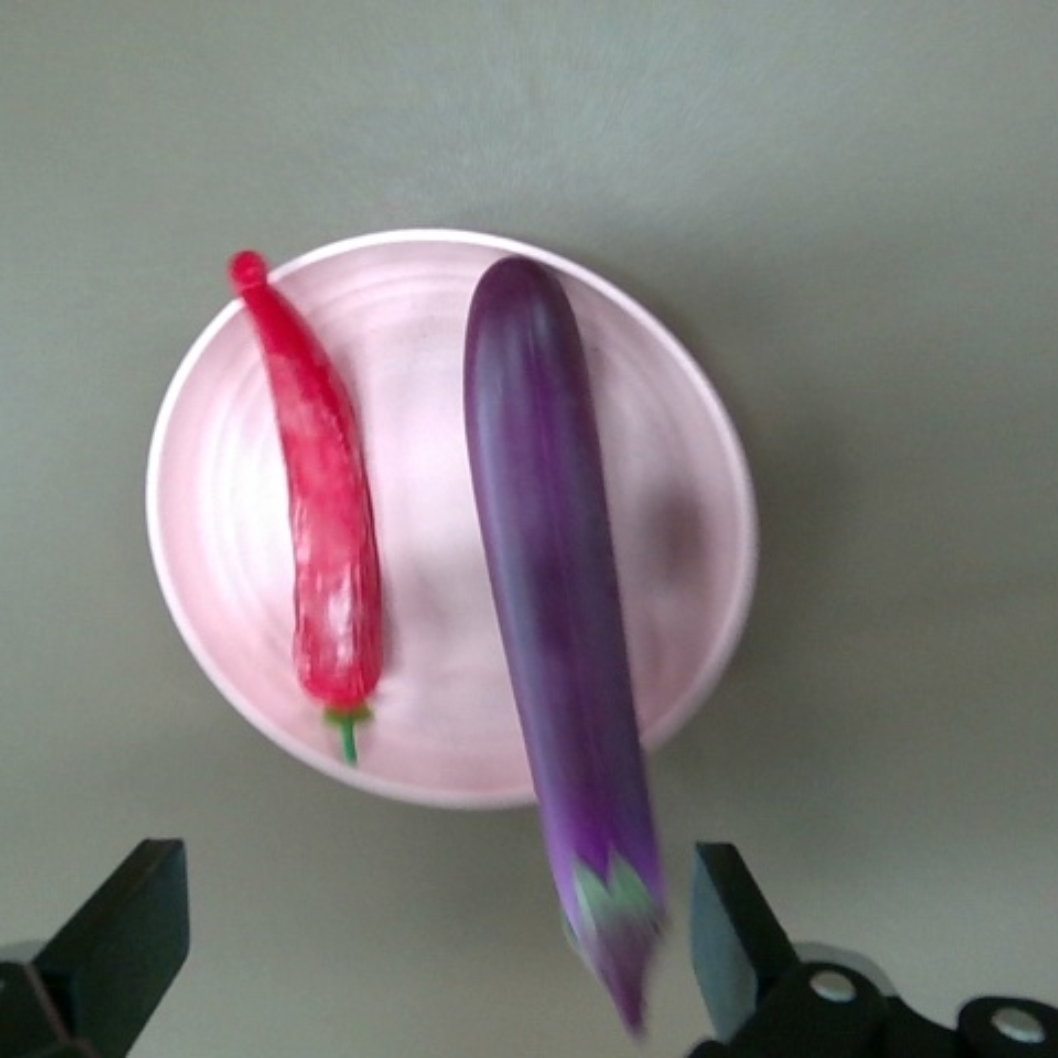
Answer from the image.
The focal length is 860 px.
The distance of the red chili pepper near column 320, row 521 from the eggplant near column 554, row 596 is about 3.5 in.
Measured from the camera, the eggplant is 9.4 in away.
Side to side, the width of the eggplant is about 1.4 in.
The camera is separated from the red chili pepper by 11.1 in.
Judging from the image, the eggplant is about 9.5 in long.
